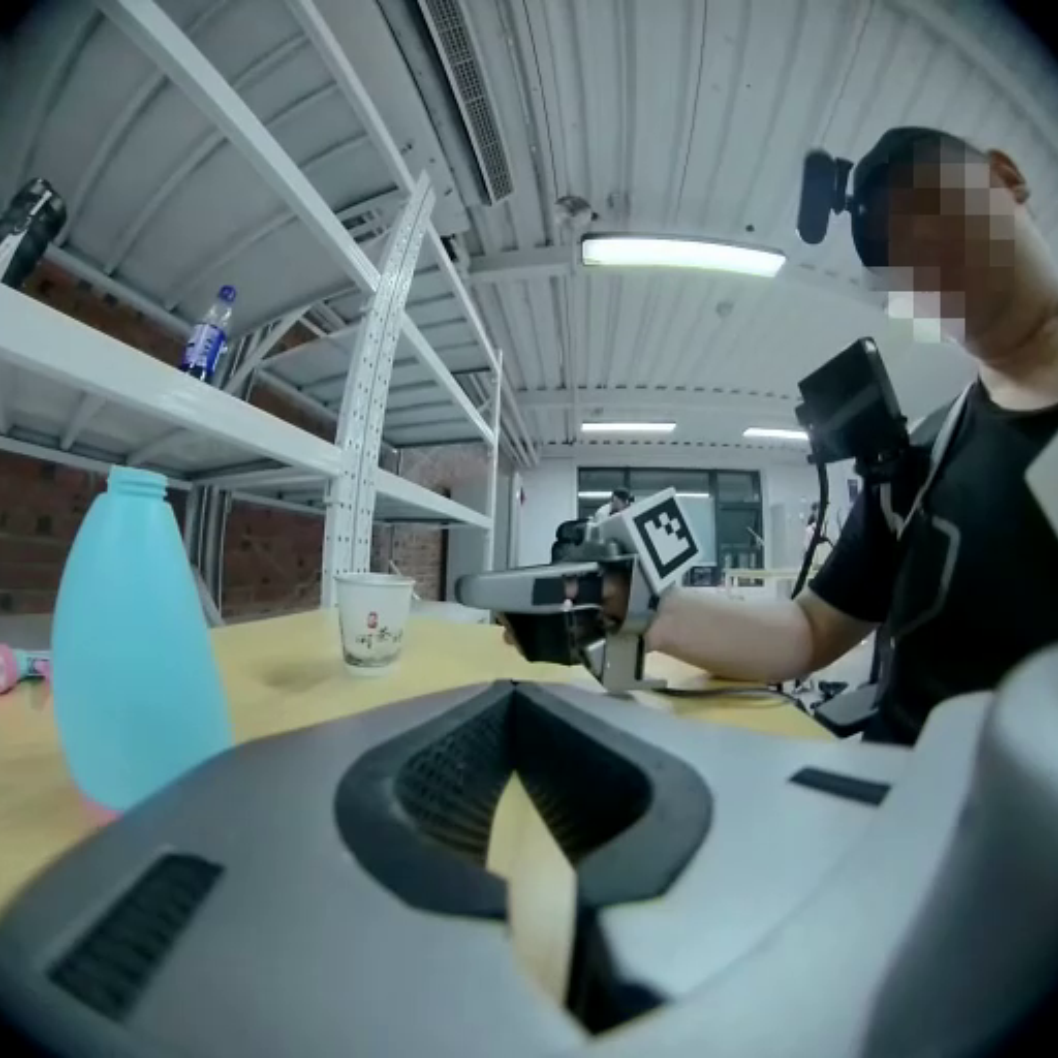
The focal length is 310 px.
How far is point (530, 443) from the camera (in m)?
4.35
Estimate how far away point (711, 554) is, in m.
4.38
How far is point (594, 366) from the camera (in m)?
3.05
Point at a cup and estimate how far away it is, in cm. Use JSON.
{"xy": [370, 600], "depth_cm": 25.1}
